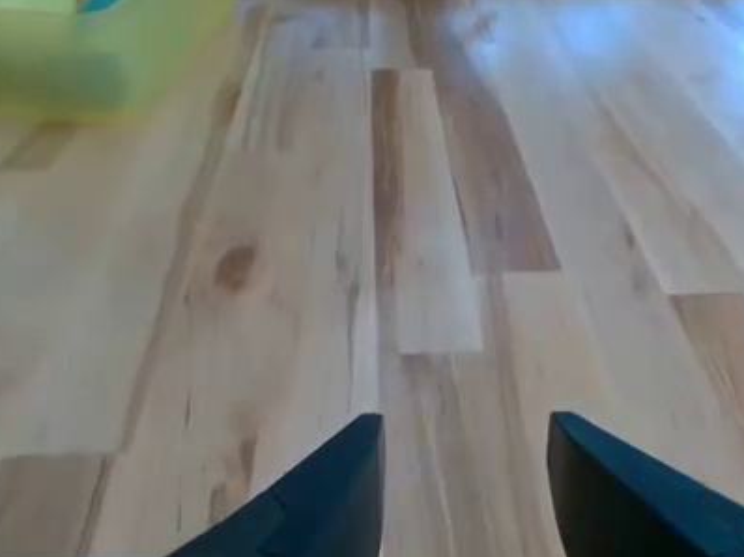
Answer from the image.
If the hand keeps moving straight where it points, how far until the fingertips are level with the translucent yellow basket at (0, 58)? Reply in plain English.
273 mm from the fingertips.

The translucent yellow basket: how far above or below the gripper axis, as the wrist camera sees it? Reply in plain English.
I'd say 83 mm up.

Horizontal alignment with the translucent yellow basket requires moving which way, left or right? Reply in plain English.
For the translucent yellow basket, it's left.

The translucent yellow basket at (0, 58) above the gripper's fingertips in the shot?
Yes.

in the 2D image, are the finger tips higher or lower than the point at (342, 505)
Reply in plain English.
In the 2D image, the finger tips appear higher than the point at (342, 505).

